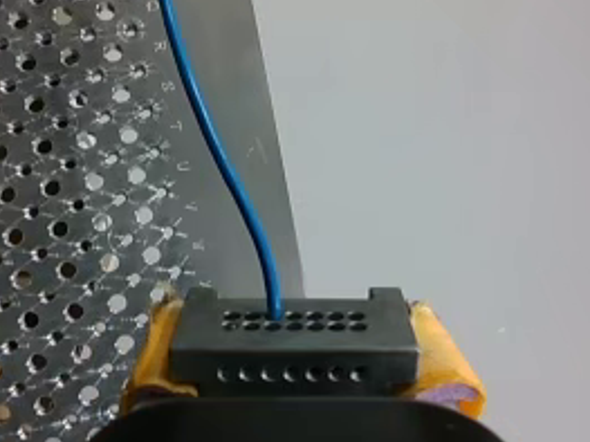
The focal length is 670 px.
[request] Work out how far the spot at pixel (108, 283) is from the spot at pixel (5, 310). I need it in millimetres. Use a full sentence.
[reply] The spot at pixel (5, 310) lies at a distance from the spot at pixel (108, 283) of about 47mm.
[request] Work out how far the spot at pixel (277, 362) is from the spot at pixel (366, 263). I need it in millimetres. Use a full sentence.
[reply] The spot at pixel (366, 263) lies at a distance from the spot at pixel (277, 362) of about 262mm.
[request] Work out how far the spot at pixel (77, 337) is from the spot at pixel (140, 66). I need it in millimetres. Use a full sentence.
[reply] The spot at pixel (140, 66) lies at a distance from the spot at pixel (77, 337) of about 134mm.
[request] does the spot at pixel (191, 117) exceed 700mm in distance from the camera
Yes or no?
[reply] no
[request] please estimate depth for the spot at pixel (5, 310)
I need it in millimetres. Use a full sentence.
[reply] The distance between the lens and the spot at pixel (5, 310) is 308mm.
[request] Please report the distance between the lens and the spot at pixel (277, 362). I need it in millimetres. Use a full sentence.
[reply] The distance between the camera and the spot at pixel (277, 362) comes out to 105mm.
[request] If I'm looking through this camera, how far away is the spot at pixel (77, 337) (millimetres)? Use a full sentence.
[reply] The distance between the camera and the spot at pixel (77, 337) comes out to 314mm.
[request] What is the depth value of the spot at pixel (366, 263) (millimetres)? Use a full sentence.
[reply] The spot at pixel (366, 263) sits 364mm from the camera.
